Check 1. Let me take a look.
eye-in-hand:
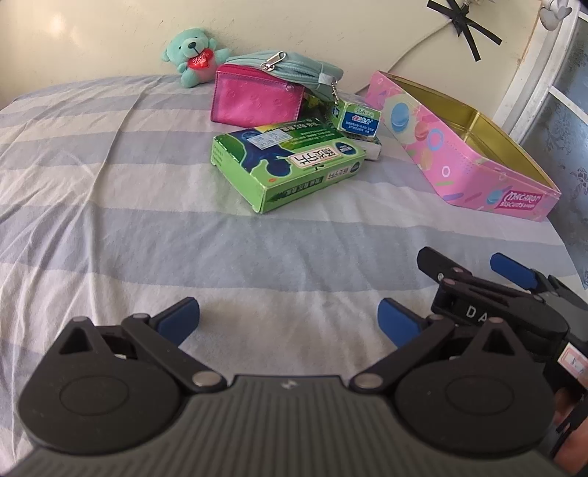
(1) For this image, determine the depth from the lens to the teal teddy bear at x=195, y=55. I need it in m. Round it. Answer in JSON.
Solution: {"result_m": 0.33}
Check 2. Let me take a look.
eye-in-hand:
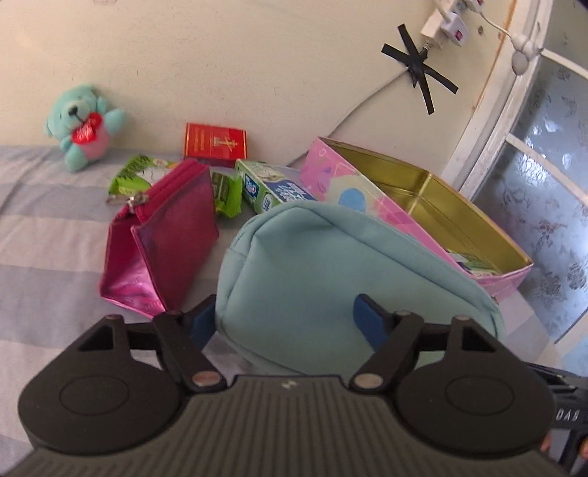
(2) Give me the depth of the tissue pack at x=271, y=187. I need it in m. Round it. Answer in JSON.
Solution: {"result_m": 0.24}
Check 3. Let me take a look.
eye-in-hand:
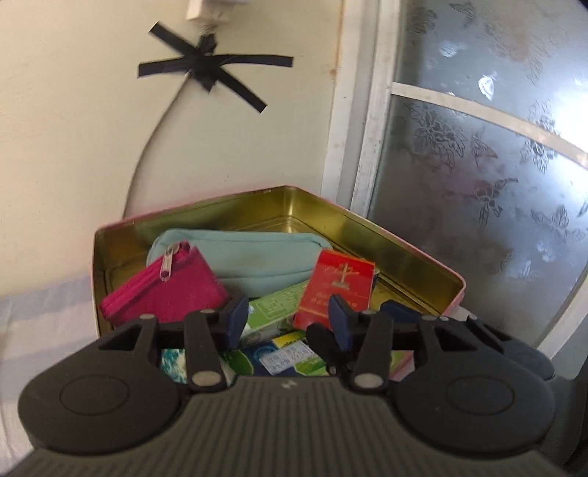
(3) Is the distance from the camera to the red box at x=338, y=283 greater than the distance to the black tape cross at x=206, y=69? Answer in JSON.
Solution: {"result": false}
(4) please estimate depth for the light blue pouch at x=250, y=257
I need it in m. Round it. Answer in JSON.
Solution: {"result_m": 0.30}
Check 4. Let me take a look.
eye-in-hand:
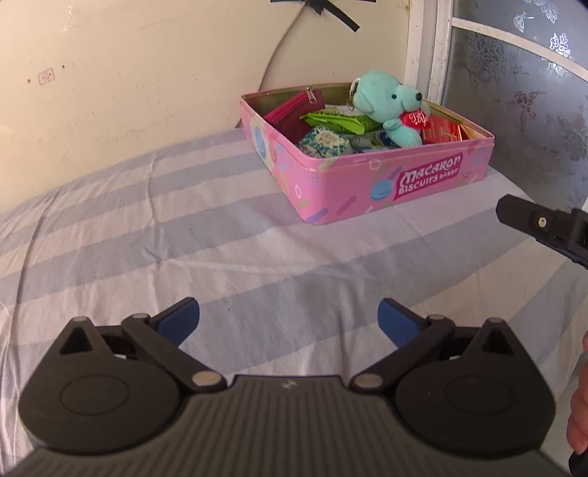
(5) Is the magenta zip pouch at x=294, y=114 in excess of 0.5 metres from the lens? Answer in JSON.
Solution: {"result": false}
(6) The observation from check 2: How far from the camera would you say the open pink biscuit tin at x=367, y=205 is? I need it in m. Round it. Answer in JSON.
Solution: {"result_m": 0.27}
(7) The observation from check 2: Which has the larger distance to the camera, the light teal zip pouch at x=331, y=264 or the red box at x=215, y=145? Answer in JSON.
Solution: {"result": "red box"}
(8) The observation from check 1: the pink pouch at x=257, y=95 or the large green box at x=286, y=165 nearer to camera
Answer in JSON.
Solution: {"result": "large green box"}
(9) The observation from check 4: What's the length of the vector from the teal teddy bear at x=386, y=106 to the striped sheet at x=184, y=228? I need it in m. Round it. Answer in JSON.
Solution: {"result_m": 0.26}
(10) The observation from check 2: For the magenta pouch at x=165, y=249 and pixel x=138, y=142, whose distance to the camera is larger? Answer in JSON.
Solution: {"result": "pixel x=138, y=142"}
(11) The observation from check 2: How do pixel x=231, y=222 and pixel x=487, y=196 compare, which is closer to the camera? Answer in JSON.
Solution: {"result": "pixel x=231, y=222"}
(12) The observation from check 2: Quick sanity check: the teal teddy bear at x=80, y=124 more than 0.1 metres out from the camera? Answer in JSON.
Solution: {"result": true}
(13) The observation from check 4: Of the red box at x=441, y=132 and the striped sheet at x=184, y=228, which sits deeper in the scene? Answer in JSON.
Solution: {"result": "red box"}
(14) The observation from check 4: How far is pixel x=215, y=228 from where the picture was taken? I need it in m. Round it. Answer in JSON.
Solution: {"result_m": 0.26}
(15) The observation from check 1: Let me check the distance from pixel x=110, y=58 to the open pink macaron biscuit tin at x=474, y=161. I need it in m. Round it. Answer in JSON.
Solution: {"result_m": 0.58}
